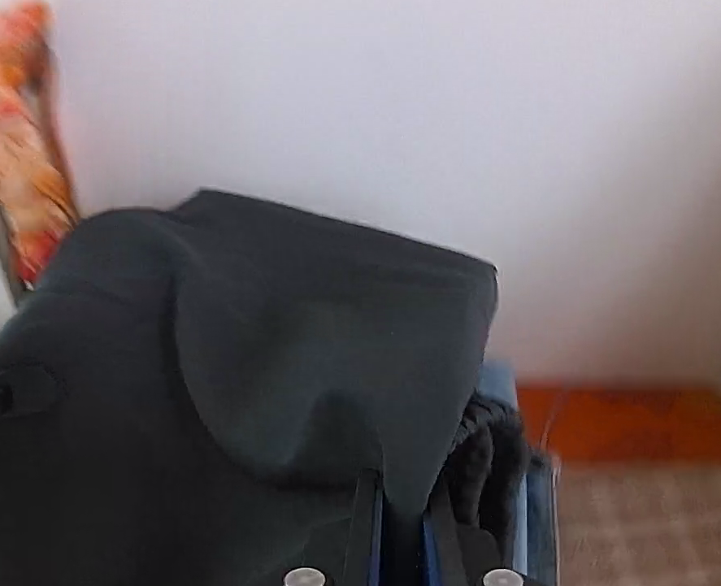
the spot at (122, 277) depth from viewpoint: 206 mm
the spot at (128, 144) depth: 287 mm
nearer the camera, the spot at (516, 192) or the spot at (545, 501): the spot at (545, 501)
